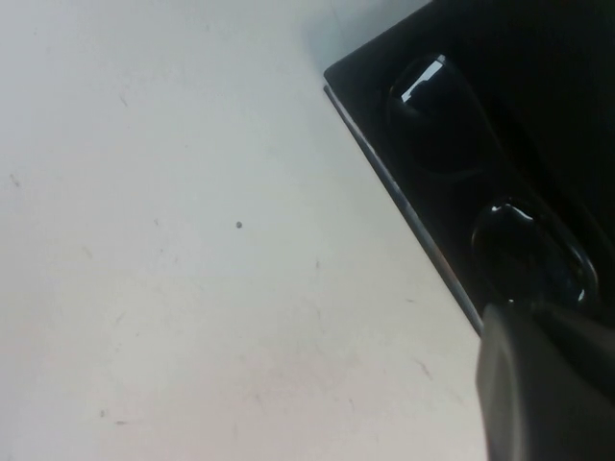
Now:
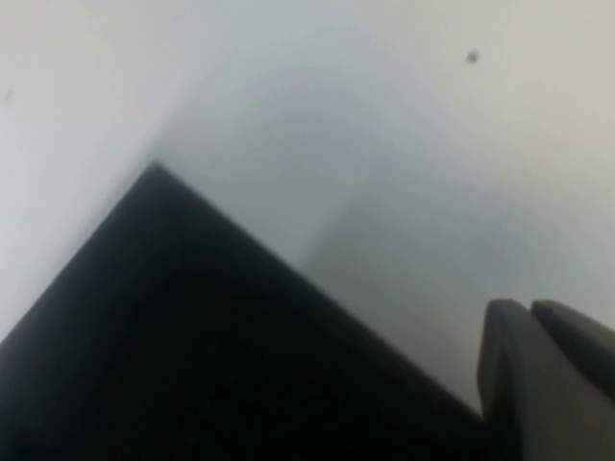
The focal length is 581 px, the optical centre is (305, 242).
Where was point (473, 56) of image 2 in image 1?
out of view
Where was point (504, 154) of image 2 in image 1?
out of view
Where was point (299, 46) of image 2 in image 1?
out of view
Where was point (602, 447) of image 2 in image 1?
on the gripper
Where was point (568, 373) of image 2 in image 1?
on the gripper
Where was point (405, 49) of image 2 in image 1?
out of view
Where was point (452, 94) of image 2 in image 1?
out of view
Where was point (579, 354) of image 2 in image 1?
on the gripper
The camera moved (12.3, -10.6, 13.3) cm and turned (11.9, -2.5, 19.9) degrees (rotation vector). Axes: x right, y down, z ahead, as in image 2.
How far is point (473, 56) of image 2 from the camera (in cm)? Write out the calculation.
Same point in image 1: out of view, so can't triangulate
Depth ≈ 17.9 cm
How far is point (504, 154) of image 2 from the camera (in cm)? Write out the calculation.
Same point in image 1: out of view, so can't triangulate
Depth ≈ 17.1 cm
